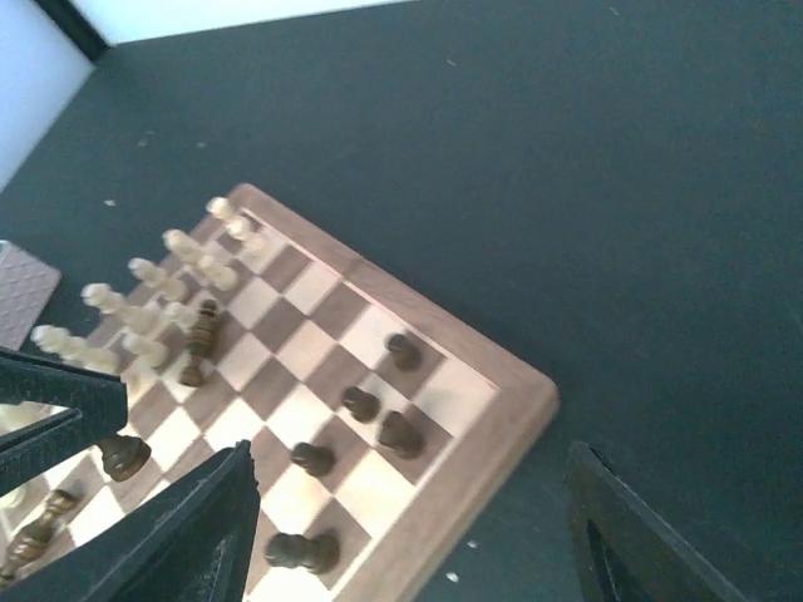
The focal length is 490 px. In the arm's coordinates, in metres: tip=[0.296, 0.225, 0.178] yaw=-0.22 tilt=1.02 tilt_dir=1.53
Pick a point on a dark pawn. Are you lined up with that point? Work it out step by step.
Dark pawn: at (316, 554)
Where the gripper would land if lowered vertically: (508, 547)
Offset right in the picture ~ -0.081 m
Offset up in the picture ~ -0.005 m
Picture right, in the arm's axes = (cos(yaw), sin(yaw)) = (cos(-0.22), sin(-0.22)) = (0.976, -0.218)
Picture up, in the arm's axes = (-sin(yaw), cos(yaw)) = (0.218, 0.976)
Move = offset right * picture right + offset up * picture up = -0.081 * (0.976, -0.218) + (-0.005) * (0.218, 0.976) = (-0.080, 0.013) m
Goal = tip + move = (0.296, 0.225) + (-0.080, 0.013) = (0.216, 0.238) m
Length of the move = sqrt((-0.080)**2 + 0.013**2) = 0.081 m
Lined up (within 0.02 m)? 0.081 >= 0.02, so no
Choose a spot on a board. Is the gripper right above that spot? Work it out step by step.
Board: at (310, 314)
Where the gripper would land if lowered vertically: (508, 547)
Offset right in the picture ~ -0.104 m
Offset up in the picture ~ 0.130 m
Picture right, in the arm's axes = (cos(yaw), sin(yaw)) = (cos(-0.22), sin(-0.22)) = (0.976, -0.218)
Picture up, in the arm's axes = (-sin(yaw), cos(yaw)) = (0.218, 0.976)
Move = offset right * picture right + offset up * picture up = -0.104 * (0.976, -0.218) + 0.130 * (0.218, 0.976) = (-0.073, 0.150) m
Goal = tip + move = (0.296, 0.225) + (-0.073, 0.150) = (0.223, 0.375) m
Length of the move = sqrt((-0.073)**2 + 0.150**2) = 0.167 m
Lined up (within 0.02 m)? 0.167 >= 0.02, so no
